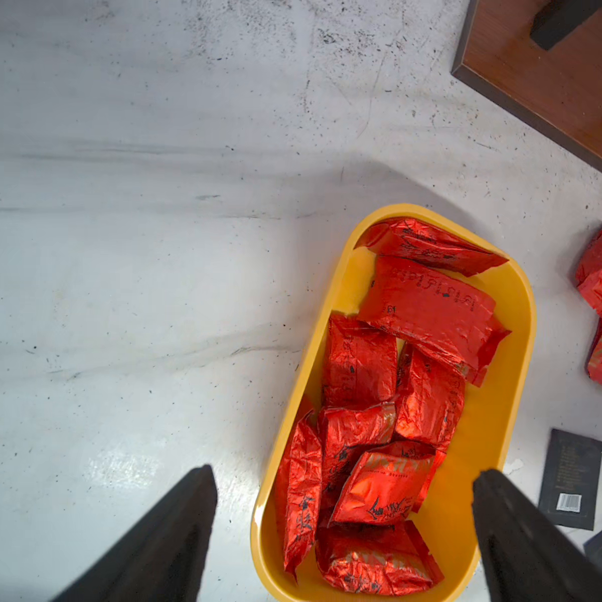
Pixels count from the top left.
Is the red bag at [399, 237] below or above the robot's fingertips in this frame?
Above
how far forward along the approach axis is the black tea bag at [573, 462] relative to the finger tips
About 17.8 cm
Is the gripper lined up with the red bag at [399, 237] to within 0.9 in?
No
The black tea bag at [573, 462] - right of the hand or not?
Yes
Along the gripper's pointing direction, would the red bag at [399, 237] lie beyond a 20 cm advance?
No
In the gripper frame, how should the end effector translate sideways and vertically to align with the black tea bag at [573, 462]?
23.3 cm right; 21.4 cm down
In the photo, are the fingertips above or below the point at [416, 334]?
Below
